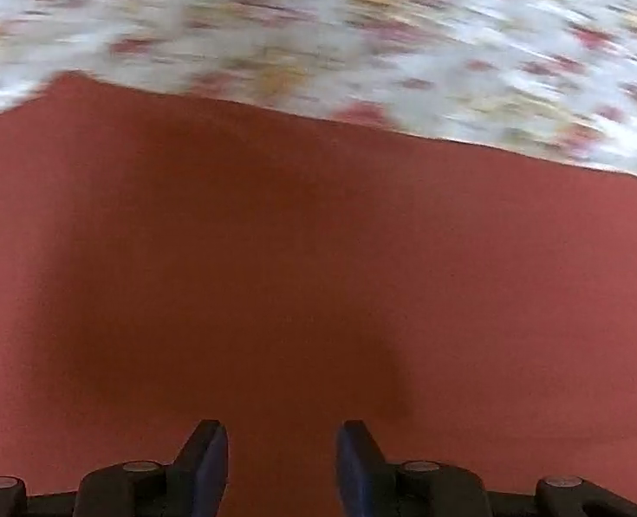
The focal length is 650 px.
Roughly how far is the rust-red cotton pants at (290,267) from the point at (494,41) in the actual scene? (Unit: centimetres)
18.2 cm
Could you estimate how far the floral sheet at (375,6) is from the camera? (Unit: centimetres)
32.8 cm
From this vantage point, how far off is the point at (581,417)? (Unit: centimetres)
17.5 cm
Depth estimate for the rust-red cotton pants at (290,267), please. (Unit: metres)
0.207 m
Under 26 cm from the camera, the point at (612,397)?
yes
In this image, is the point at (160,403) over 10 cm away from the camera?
yes
